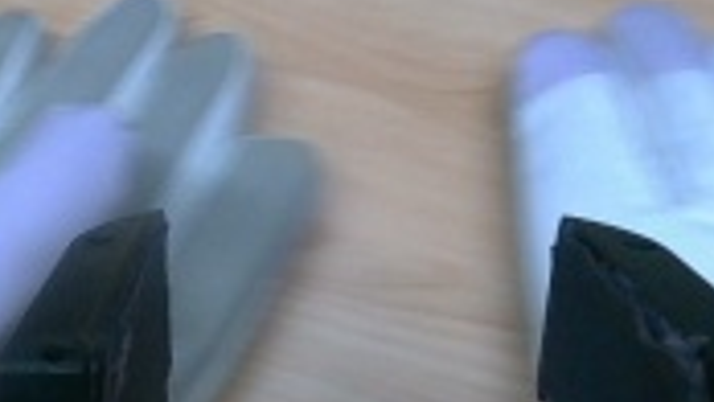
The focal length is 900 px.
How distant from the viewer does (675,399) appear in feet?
0.25

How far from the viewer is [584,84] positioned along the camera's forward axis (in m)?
0.24

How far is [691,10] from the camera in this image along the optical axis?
0.971 ft

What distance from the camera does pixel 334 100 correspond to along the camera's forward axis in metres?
0.27

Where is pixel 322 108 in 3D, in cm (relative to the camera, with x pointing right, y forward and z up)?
(-1.1, 26.7, 2.7)

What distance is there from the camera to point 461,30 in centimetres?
28.7

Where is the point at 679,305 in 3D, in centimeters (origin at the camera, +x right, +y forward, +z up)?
(2.8, 8.2, -0.9)

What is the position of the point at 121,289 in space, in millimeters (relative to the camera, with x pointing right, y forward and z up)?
(-22, 80, -8)

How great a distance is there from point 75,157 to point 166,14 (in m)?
0.10

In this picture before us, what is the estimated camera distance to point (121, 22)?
257 mm

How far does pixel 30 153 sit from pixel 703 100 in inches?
6.34

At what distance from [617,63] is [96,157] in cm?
14.2

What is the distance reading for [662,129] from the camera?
0.740 ft

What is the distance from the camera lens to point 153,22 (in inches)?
10.16

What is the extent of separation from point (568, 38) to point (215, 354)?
0.430 ft

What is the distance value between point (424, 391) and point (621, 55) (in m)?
0.11

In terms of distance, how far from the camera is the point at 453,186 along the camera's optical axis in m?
0.25
